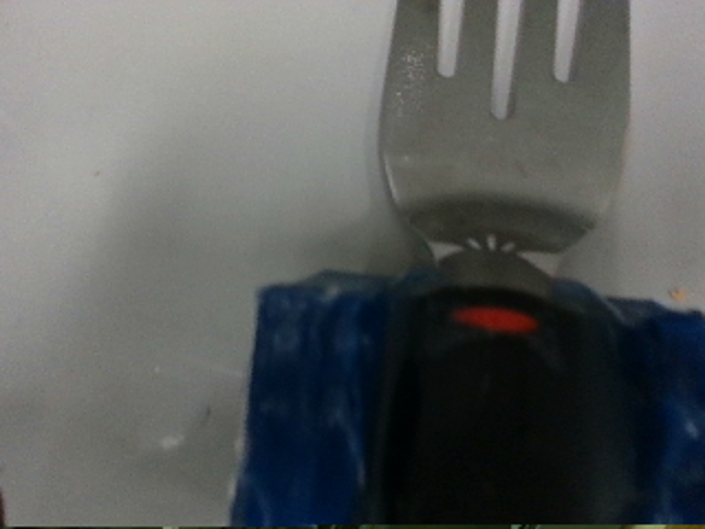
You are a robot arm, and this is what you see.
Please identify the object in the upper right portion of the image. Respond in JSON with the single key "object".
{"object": "fork"}
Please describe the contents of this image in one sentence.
A metal fork lies over a pale surface, with a dark part bearing a red oval below its head and blue, wrinkled material on either side.
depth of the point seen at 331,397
Around 6.4 cm.
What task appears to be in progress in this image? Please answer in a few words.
Gripping or handling a fork
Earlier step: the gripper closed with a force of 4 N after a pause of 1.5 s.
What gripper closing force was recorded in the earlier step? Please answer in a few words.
4 N
